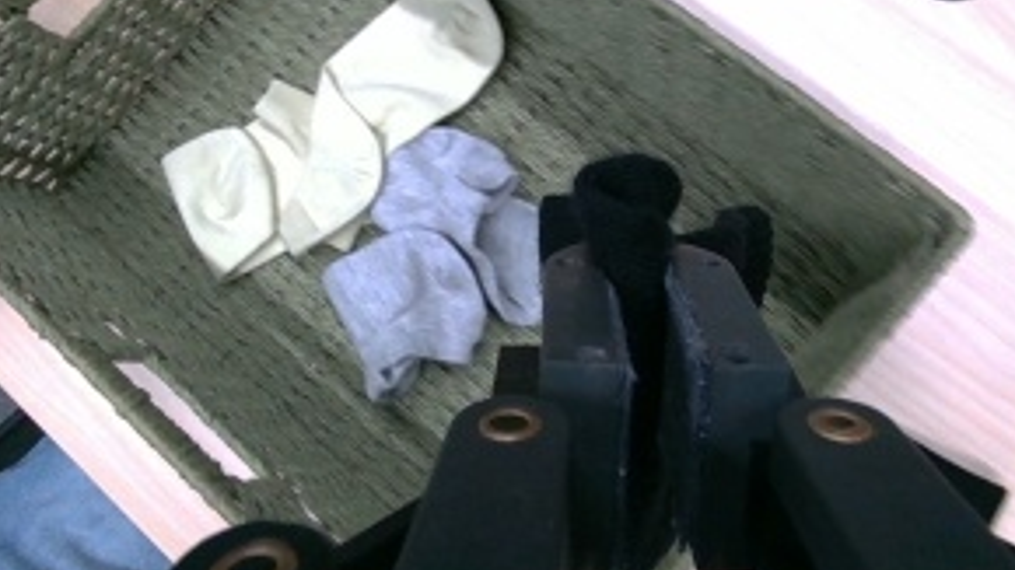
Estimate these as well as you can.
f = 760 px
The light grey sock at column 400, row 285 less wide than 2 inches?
no
